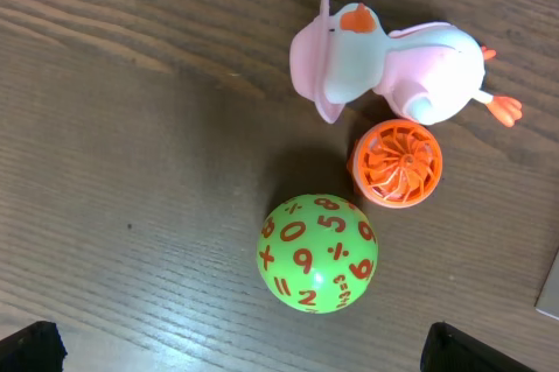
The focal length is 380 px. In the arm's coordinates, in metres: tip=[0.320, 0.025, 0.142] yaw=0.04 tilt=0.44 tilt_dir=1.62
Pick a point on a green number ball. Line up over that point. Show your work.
Green number ball: pixel (316, 251)
Where the gripper would land: (234, 257)
Error right in the image: about 0.040 m
Error up in the image: about 0.012 m
Image right, in the arm's axes = (cos(yaw), sin(yaw)) = (cos(0.04), sin(0.04)) = (0.999, 0.040)
Image up, in the arm's axes = (-sin(yaw), cos(yaw)) = (-0.040, 0.999)
Move = error right * image right + error up * image up = 0.040 * (0.999, 0.040) + 0.012 * (-0.040, 0.999) = (0.039, 0.014) m
Target = tip + move = (0.320, 0.025) + (0.039, 0.014) = (0.359, 0.039) m
Distance to move = sqrt(0.039^2 + 0.014^2) = 0.041 m
Already lined up (within 0.02 m)? 0.041 >= 0.02, so no
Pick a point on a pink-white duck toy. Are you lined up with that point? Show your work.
Pink-white duck toy: pixel (417, 64)
Where the gripper would land: (234, 257)
Error right in the image: about 0.094 m
Error up in the image: about 0.108 m
Image right, in the arm's axes = (cos(yaw), sin(yaw)) = (cos(0.04), sin(0.04)) = (0.999, 0.040)
Image up, in the arm's axes = (-sin(yaw), cos(yaw)) = (-0.040, 0.999)
Move = error right * image right + error up * image up = 0.094 * (0.999, 0.040) + 0.108 * (-0.040, 0.999) = (0.090, 0.112) m
Target = tip + move = (0.320, 0.025) + (0.090, 0.112) = (0.410, 0.137) m
Distance to move = sqrt(0.090^2 + 0.112^2) = 0.144 m
Lined up (within 0.02 m)? 0.144 >= 0.02, so no
